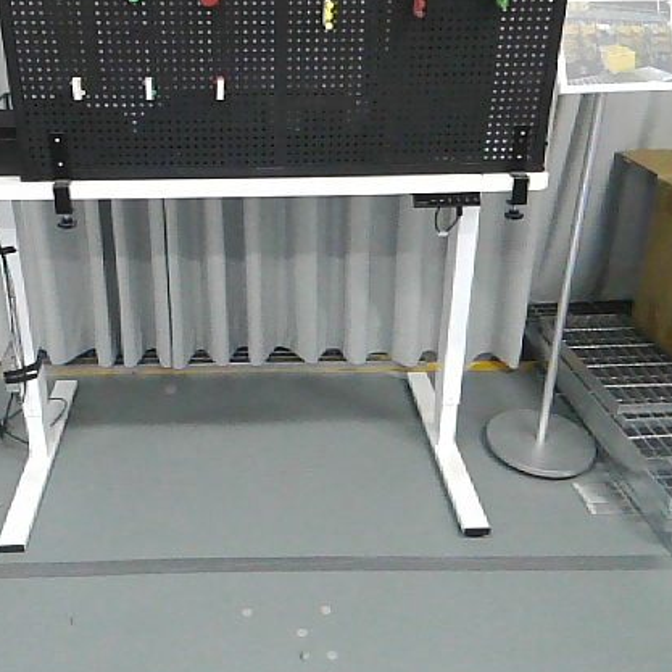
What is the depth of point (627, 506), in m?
1.944
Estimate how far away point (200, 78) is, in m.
1.393
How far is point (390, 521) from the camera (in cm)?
187.0
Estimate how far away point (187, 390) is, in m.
2.350
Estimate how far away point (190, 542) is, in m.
1.806
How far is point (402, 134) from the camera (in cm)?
146.8
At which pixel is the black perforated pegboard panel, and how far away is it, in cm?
(160, 45), 138.2 cm
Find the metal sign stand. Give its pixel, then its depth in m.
(609, 42), 1.672 m
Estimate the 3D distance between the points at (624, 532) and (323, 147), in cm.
116.2
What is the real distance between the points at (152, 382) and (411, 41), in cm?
137.5
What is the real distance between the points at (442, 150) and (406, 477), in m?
0.914
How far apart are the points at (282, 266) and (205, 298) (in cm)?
26.2
